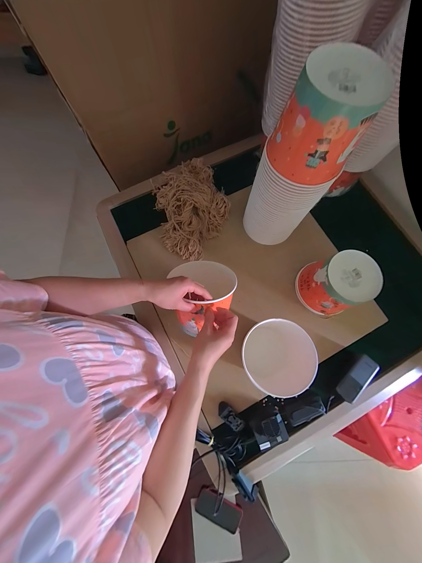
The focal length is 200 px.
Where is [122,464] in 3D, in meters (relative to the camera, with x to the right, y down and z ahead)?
(-0.097, 0.200, 0.221)

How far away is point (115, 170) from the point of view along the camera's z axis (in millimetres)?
784

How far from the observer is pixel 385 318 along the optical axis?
58.8 centimetres

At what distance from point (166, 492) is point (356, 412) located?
0.522 m

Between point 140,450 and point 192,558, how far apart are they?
901 millimetres

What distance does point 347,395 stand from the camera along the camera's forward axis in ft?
1.698

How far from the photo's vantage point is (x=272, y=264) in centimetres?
63.3

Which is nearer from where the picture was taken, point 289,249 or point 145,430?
point 145,430

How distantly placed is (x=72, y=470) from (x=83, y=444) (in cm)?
2.1

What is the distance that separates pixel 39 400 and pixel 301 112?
1.627 ft

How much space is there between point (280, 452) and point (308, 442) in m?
0.077

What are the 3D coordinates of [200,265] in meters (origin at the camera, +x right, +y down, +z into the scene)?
(-0.026, -0.041, 0.520)

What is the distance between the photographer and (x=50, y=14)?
40.3 cm

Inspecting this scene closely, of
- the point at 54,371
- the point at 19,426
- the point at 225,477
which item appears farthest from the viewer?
the point at 225,477

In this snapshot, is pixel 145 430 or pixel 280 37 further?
pixel 280 37

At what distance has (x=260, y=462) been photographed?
50.5cm

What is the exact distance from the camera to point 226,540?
0.718m

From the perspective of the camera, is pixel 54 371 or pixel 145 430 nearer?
pixel 54 371

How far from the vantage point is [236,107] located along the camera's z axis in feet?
2.431

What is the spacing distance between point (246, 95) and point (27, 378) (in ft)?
3.148

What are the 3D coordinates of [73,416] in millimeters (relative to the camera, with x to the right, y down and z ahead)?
(-145, 142, 212)

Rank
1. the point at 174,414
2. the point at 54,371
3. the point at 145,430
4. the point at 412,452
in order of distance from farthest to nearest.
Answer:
the point at 412,452 → the point at 174,414 → the point at 145,430 → the point at 54,371

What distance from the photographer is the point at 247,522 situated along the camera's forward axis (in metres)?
0.757
